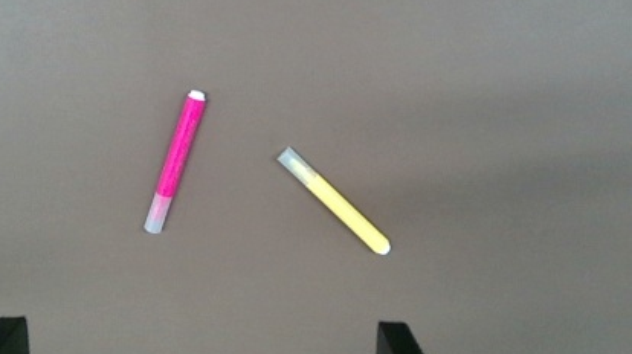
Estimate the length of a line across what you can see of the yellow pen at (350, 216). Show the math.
Real size: about 13.5 cm
Opposite edges: (283, 153), (388, 252)
Apparent size = sqrt((388 - 283)^2 + (252 - 153)^2) = 144 px
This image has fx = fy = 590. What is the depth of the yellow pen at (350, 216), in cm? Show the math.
Distance from the camera = focal length * real size / apparent size = 590 * 13.5 / 144 = 55.3 cm
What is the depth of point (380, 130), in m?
0.53
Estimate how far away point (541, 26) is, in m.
0.52
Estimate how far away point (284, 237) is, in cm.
54.2
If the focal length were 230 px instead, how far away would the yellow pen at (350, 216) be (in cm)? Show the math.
Distance from the camera = focal length * real size / apparent size = 230 * 13.5 / 144 = 21.6 cm
